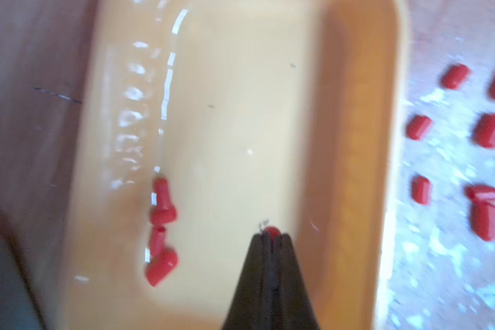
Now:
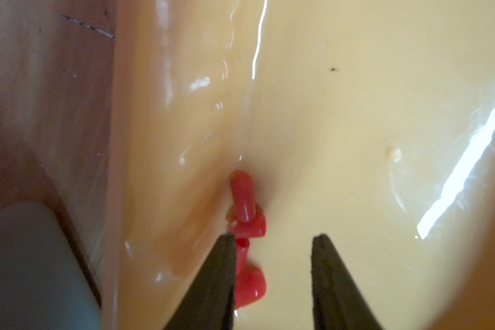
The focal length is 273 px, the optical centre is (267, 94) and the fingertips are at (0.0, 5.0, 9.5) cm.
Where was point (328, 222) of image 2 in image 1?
[219, 201]
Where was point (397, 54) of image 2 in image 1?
[243, 95]
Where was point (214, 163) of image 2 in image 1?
[141, 174]
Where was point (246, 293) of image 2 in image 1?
[164, 266]
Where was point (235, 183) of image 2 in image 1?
[156, 186]
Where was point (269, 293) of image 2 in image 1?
[181, 263]
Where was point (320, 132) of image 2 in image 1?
[208, 144]
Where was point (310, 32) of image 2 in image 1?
[197, 87]
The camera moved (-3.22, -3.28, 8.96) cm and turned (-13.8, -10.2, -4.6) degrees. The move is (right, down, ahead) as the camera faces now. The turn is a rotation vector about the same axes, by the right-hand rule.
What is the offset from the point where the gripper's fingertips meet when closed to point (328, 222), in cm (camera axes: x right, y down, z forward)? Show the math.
Match in image 1: (219, 201)
Lens distortion: small
With the camera's turn undone = (219, 201) rotated by (13.8, 10.2, 4.6) degrees = (264, 127)
Parallax in y = 127 − 222 = -95 px
Pixels from centre = 127 − 94 = 33 px
Depth = (focal length × move down − pixels from centre × move ahead) / parallax = (273 × (-3.28) − 33 × 8.96) / (-95) = (-895.44 − 295.68) / (-95) = -1191.12 / (-95) = 12.5 cm
Right of the camera ≈ 2.8 cm
Down from the camera ≈ 5.5 cm
Offset = (right, down, depth) − fingertips = (2.8, 5.5, 12.5) − (0.0, 5.0, 9.5) = (2.8, 0.5, 3.0) cm
Between the fingers? no
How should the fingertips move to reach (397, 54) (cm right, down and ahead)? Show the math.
Match in image 1: (243, 95)
Lens distortion: small
With the camera's turn undone = (243, 95) rotated by (13.8, 10.2, 4.6) degrees = (295, 28)
Parallax in x = 295 − 397 = -102 px
Pixels from centre = 295 − 267 = 28 px
Depth = (focal length × move right − pixels from centre × move ahead) / parallax = (273 × (-3.22) − 28 × 8.96) / (-102) = (-879.06 − 250.88) / (-102) = -1129.94 / (-102) = 11.1 cm
Right of the camera = (x − centre x) × depth / focal length = (397 − 267) × 11.1 / 273 = 5.3 cm
Down from the camera = (y − centre y) × depth / focal length = (54 − 94) × 11.1 / 273 = -1.6 cm
Offset = (right, down, depth) − fingertips = (5.3, -1.6, 11.1) − (0.0, 5.0, 9.5) = (5.3, -6.6, 1.6) cm
Between the fingers? no
